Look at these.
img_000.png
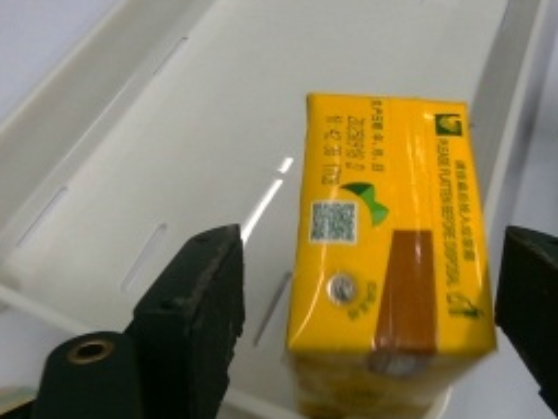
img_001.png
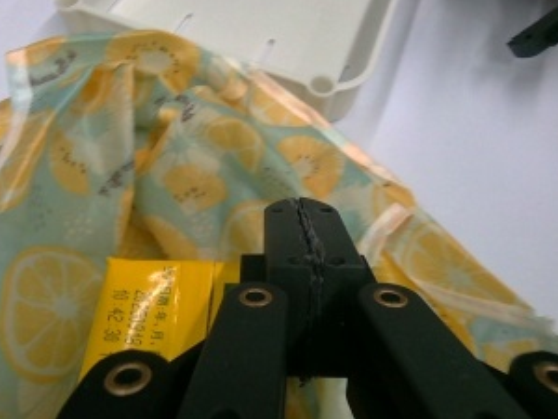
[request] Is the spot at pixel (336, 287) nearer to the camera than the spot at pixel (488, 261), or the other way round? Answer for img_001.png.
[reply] The spot at pixel (336, 287)
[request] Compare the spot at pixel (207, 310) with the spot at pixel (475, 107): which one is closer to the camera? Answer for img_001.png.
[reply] The spot at pixel (207, 310)
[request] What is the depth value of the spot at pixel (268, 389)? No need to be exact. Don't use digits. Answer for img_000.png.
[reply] Nineteen centimetres
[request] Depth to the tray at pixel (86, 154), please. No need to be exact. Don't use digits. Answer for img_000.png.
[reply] Twenty-five centimetres
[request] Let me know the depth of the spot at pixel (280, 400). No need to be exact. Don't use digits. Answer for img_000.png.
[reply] Eighteen centimetres
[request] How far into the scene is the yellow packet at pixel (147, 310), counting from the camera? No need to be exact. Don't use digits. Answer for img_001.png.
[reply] Twelve centimetres
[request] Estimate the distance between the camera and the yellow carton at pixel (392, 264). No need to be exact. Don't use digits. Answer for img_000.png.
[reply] Nine centimetres
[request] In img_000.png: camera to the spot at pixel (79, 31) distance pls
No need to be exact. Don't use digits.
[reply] Thirty centimetres
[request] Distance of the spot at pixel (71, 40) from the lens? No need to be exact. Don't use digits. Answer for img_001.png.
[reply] Eighteen centimetres
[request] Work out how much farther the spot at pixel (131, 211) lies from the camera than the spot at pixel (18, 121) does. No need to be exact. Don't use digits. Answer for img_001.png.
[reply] Four centimetres
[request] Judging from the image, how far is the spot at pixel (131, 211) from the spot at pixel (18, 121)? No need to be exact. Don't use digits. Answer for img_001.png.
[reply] Six centimetres
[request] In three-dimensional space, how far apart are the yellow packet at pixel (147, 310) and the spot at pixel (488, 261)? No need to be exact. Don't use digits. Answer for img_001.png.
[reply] Eighteen centimetres
